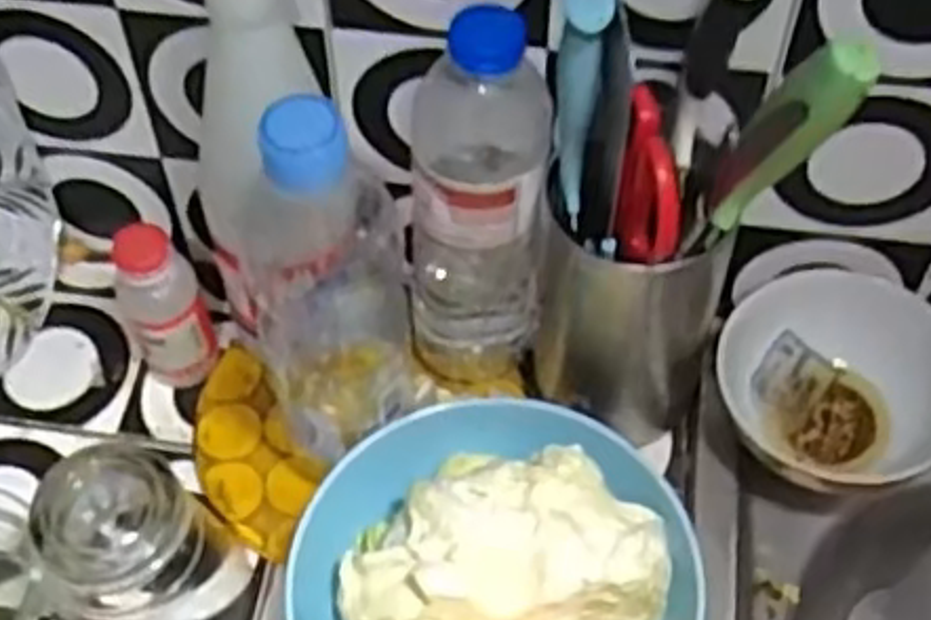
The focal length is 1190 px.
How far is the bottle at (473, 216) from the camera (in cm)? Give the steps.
Opposite edges: (480, 3), (480, 383)
Real size ≈ 17.8 cm
Size in pixels = 383 − 3 = 380 px
Depth = focal length × real size / size in pixels = 1190 × 17.8 / 380 = 55.7 cm
